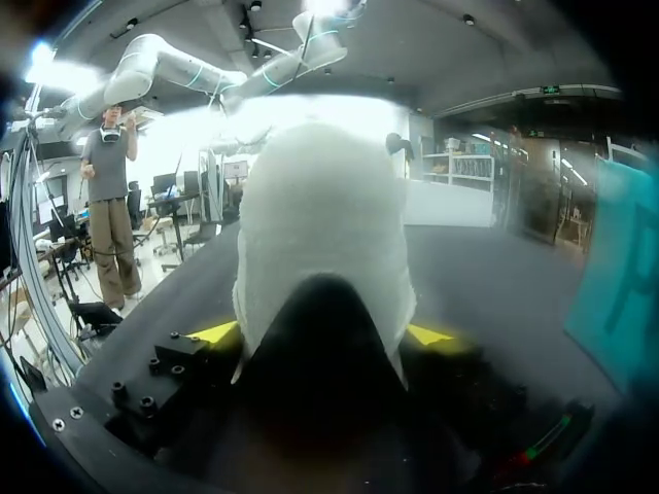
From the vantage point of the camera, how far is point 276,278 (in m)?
0.07

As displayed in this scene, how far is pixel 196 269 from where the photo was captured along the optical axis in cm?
23.7

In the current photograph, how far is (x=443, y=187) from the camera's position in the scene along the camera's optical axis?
16.92 inches

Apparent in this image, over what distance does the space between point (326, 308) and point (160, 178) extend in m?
5.19

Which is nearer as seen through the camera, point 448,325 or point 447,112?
point 448,325

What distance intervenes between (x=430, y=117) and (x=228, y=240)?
570.2cm

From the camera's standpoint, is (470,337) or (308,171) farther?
(470,337)

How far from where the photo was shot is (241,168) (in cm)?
394.6

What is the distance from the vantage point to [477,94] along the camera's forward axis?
7.956 feet

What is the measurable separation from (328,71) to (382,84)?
1.29 m

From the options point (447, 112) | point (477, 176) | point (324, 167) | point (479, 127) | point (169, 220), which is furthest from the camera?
point (447, 112)

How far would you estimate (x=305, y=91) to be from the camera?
372.6cm

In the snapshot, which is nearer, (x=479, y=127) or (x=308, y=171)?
(x=308, y=171)

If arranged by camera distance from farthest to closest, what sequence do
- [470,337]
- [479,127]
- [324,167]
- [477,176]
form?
[479,127], [477,176], [470,337], [324,167]

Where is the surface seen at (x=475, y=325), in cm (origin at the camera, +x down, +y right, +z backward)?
(6.0, 12.0, -13.2)

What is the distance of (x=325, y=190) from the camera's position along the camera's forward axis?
0.211ft

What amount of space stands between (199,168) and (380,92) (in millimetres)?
4325

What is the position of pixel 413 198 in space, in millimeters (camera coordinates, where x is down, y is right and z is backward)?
(-114, 199, -438)

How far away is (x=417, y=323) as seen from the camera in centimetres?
14.3

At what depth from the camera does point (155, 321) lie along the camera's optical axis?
135mm

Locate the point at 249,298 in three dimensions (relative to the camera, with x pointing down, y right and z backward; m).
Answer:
(0.018, -0.027, -0.076)

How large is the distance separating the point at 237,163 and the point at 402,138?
12.193 feet

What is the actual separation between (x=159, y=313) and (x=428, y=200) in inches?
20.17
